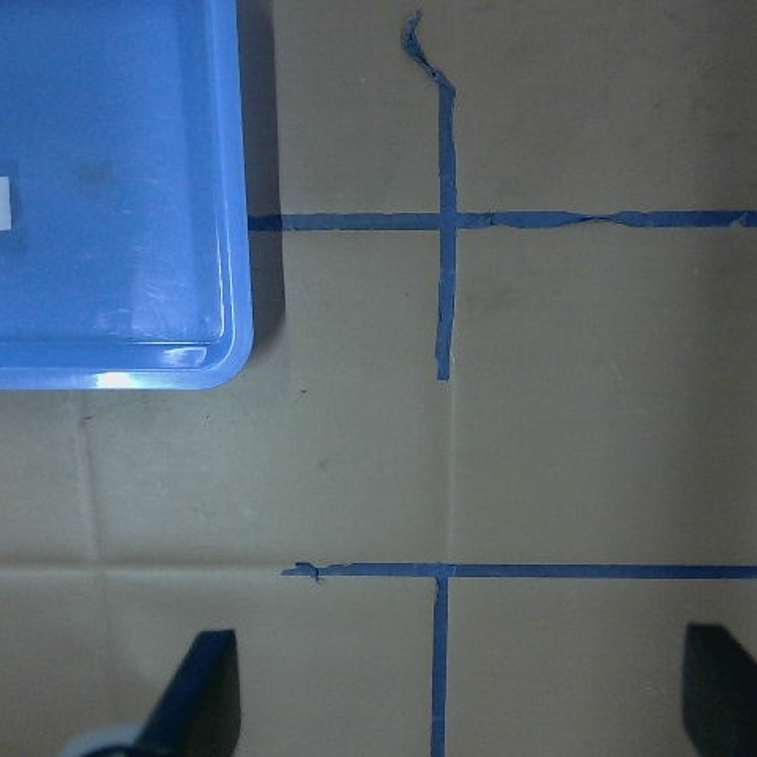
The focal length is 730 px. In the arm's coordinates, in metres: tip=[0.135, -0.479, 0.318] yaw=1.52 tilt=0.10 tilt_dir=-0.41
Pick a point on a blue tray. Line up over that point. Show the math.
Blue tray: at (103, 103)
Spot straight below the gripper: (440, 373)
Error right in the image ≈ -0.203 m
Error up in the image ≈ 0.171 m
Image right, in the arm's axes = (cos(yaw), sin(yaw)) = (cos(1.52), sin(1.52)) = (0.051, 0.999)
Image up, in the arm's axes = (-sin(yaw), cos(yaw)) = (-0.999, 0.051)
Move = error right * image right + error up * image up = -0.203 * (0.051, 0.999) + 0.171 * (-0.999, 0.051) = (-0.181, -0.194) m
Goal = tip + move = (0.135, -0.479) + (-0.181, -0.194) = (-0.046, -0.673) m
Length of the move = sqrt((-0.181)^2 + (-0.194)^2) = 0.265 m
Lined up already (within 0.02 m)? 0.265 >= 0.02, so no
